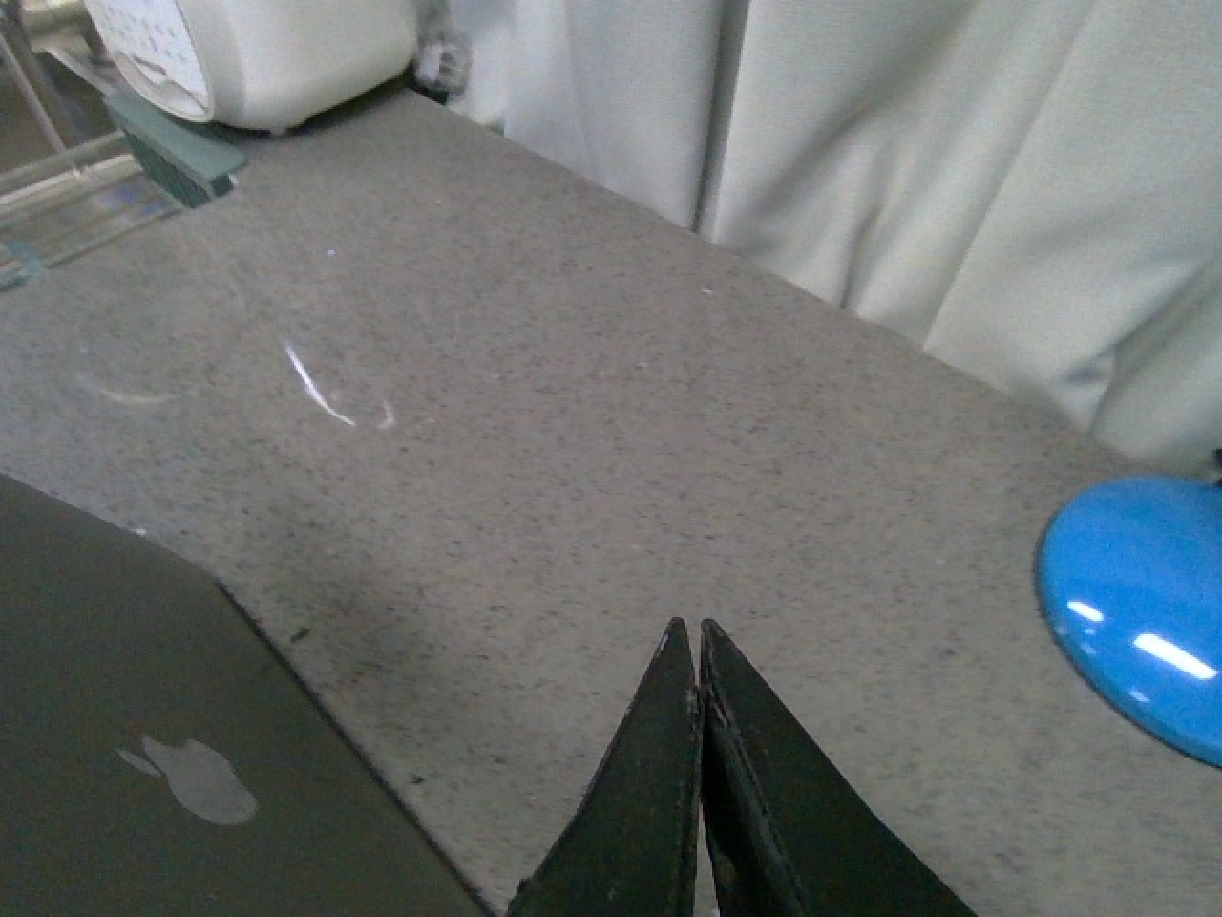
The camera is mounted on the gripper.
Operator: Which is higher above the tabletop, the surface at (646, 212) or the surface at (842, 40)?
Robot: surface at (842, 40)
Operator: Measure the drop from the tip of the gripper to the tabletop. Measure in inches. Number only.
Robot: 8.0
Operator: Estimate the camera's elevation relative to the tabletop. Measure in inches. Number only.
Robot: 11.6
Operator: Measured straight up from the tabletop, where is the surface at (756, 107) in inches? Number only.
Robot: 3.9
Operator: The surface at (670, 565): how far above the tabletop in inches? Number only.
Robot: 0.0
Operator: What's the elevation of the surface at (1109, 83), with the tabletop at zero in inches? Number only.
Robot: 6.8
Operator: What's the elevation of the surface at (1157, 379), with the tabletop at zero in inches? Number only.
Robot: 1.9
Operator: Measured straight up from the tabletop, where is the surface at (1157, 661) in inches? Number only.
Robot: 1.1
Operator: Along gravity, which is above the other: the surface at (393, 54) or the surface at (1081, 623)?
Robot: surface at (393, 54)
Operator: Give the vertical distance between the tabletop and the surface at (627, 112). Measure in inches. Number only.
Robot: 2.6
